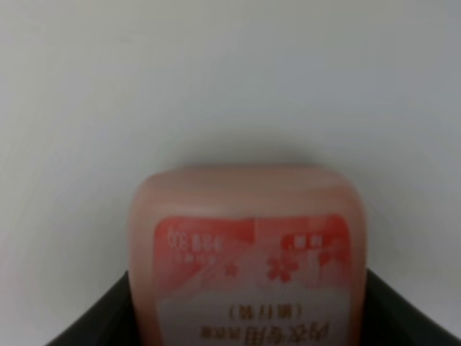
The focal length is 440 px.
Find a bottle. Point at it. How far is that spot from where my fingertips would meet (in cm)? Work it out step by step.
Where the fingertips would meet: at (246, 283), depth ≈ 12.4 cm
Bottle: at (247, 254), depth ≈ 8.8 cm
Ahead = object depth − fingertip depth = 8.8 − 12.4 = -3.6 cm
Right of the fingertips ≈ -0.1 cm
Down from the fingertips ≈ -1.4 cm
Straight-line distance = √(ahead² + right² + down²) = √((-3.6)² + (-0.1)² + (-1.4)²) = 3.9 cm
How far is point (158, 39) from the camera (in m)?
0.109
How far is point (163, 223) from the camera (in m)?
0.090
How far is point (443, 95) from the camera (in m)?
0.118
